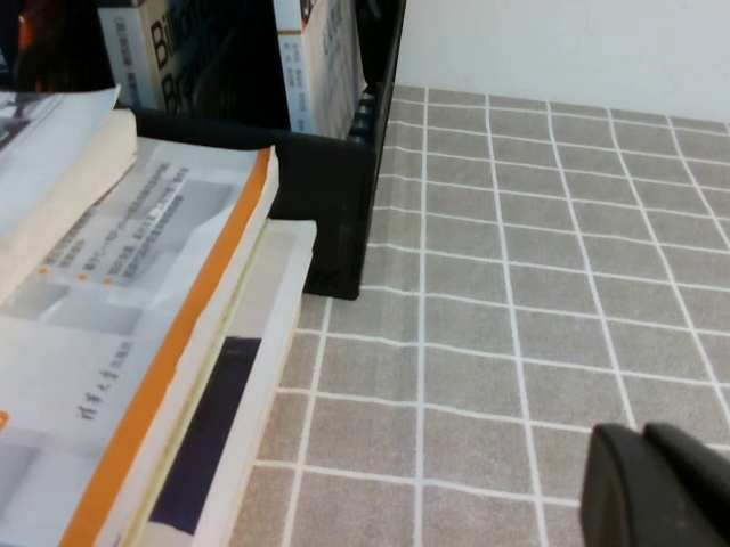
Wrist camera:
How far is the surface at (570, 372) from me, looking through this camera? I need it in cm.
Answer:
34.2 centimetres
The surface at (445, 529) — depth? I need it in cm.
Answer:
26.8 centimetres
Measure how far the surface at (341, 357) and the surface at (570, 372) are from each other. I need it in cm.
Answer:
11.3 centimetres
